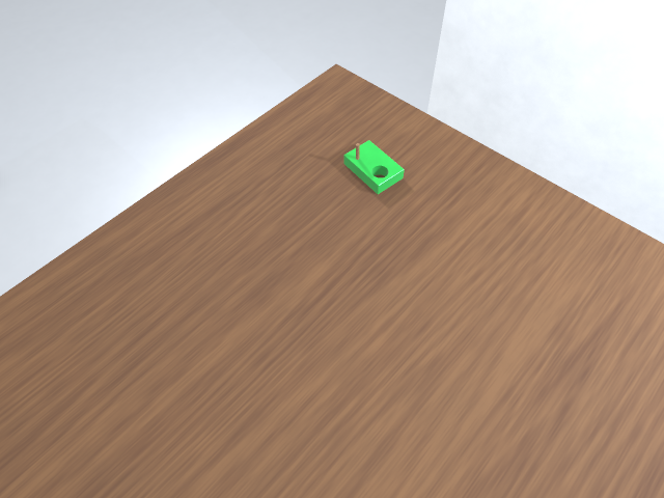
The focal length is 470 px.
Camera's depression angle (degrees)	57
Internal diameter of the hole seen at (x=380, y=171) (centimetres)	2.4
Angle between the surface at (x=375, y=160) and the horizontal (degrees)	1
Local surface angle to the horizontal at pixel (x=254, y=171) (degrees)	0
